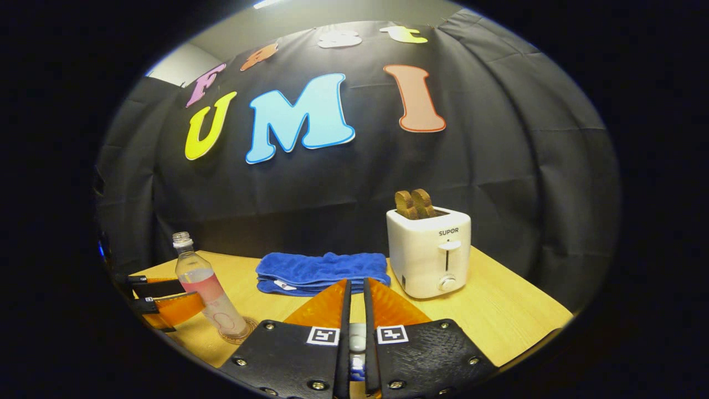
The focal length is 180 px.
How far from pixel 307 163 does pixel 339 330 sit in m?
0.460

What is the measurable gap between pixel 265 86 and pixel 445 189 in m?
0.758

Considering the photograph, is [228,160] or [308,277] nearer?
[308,277]

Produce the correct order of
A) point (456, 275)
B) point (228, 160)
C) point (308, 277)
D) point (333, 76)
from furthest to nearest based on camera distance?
point (228, 160) → point (333, 76) → point (308, 277) → point (456, 275)

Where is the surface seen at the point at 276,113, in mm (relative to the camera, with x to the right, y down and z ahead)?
(-251, -326, 455)

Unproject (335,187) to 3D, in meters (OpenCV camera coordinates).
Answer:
(-0.054, -0.052, 0.470)

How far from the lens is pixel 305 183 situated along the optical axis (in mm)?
470

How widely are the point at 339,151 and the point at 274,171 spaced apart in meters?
0.201

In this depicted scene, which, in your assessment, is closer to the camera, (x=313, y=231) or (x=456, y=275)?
(x=456, y=275)

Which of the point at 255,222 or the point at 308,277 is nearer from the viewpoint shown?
the point at 308,277

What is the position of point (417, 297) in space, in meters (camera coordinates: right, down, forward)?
(0.113, 0.191, 0.264)

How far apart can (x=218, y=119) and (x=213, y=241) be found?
1.815ft

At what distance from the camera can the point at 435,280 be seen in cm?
25.2

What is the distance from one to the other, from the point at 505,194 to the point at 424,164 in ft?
0.922

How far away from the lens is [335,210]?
0.478 m

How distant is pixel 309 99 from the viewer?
448 millimetres

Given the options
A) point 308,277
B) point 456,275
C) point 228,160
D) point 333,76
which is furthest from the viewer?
point 228,160

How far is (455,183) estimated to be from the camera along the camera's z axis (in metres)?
0.465

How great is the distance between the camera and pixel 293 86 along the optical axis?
0.452m

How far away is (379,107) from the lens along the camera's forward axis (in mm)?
450

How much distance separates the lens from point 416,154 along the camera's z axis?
46.4 centimetres

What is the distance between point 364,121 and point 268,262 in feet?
1.695

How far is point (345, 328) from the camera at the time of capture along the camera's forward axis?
73mm
